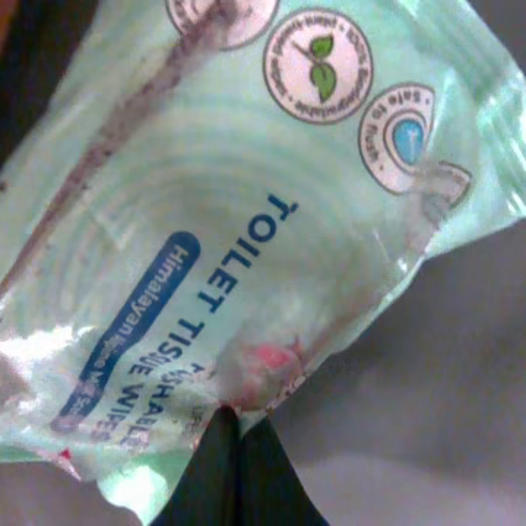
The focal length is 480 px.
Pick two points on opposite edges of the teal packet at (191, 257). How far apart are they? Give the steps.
Actual span ≈ 6.8 cm
Edges: (61, 83), (292, 391)
Span in the image = √((292 − 61)² + (391 − 83)²) = 385 px
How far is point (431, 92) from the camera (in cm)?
7.5
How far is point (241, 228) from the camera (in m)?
0.079
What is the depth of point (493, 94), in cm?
7.6
